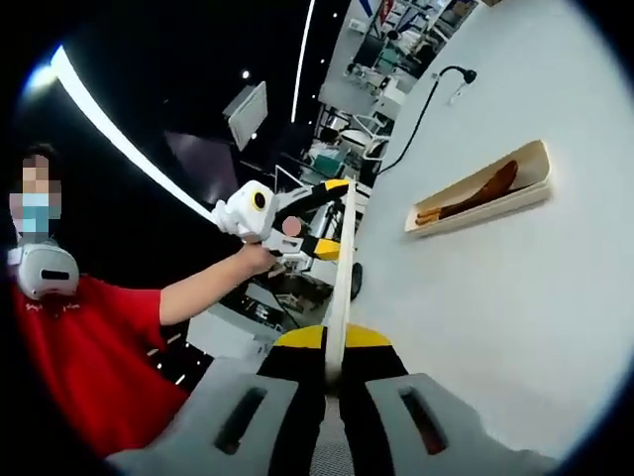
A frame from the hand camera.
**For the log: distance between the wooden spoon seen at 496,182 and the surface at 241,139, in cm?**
419.6 cm

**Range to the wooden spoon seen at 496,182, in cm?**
16.2 cm

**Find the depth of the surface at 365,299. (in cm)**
41.1 cm

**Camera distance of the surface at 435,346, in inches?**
6.9 in

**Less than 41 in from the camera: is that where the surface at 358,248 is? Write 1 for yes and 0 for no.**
1

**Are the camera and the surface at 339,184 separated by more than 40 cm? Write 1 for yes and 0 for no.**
0

